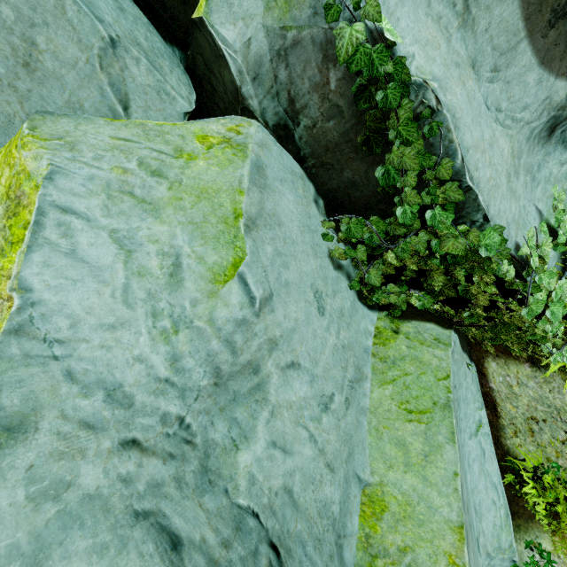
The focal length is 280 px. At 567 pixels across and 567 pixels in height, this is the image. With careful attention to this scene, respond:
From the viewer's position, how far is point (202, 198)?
70.4 inches

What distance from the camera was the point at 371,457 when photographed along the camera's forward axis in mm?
2293

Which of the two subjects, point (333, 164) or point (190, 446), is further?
point (333, 164)

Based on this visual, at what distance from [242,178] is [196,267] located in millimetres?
662

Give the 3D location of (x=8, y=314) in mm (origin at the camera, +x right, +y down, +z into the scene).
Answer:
(-1166, 133, 1202)

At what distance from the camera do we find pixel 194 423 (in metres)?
1.50

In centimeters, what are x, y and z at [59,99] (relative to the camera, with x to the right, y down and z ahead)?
(-150, -123, 190)

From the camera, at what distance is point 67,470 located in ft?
3.33

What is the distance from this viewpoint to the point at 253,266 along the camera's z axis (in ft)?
5.72

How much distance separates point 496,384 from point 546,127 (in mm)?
2758

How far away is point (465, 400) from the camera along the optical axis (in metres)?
3.13

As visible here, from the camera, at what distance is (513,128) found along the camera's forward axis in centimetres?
248

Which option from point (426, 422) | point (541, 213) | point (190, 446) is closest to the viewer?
point (190, 446)

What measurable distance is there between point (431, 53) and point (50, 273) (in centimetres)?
253

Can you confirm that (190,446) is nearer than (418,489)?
Yes

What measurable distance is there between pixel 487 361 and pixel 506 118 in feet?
8.47

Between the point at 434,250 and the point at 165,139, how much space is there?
219 centimetres

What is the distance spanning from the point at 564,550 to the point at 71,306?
16.0ft

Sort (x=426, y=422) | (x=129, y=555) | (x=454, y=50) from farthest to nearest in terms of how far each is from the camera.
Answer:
(x=426, y=422), (x=454, y=50), (x=129, y=555)

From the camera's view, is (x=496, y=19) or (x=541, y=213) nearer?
(x=496, y=19)

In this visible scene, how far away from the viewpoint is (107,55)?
73.0 inches

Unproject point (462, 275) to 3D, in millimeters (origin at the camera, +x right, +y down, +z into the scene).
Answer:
(1605, -76, 2549)

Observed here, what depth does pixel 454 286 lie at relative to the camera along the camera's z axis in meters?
3.08
